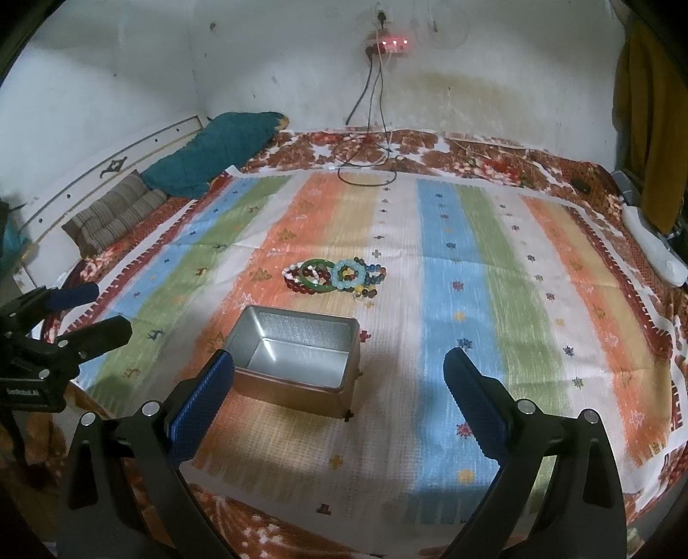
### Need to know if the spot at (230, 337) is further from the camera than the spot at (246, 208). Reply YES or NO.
NO

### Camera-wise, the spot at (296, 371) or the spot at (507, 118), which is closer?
the spot at (296, 371)

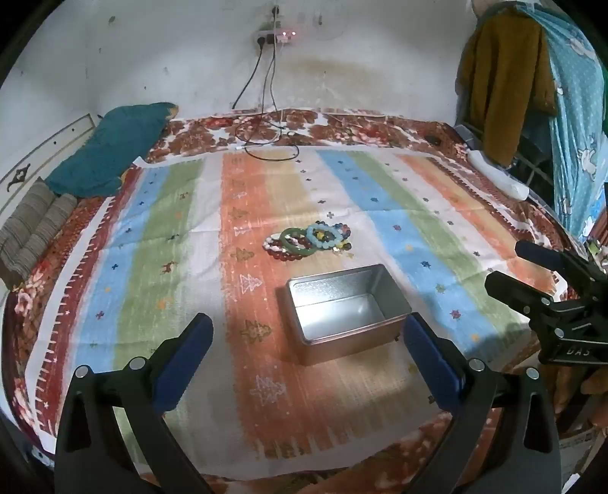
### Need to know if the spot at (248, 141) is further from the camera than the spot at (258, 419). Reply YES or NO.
YES

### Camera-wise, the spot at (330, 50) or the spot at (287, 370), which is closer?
the spot at (287, 370)

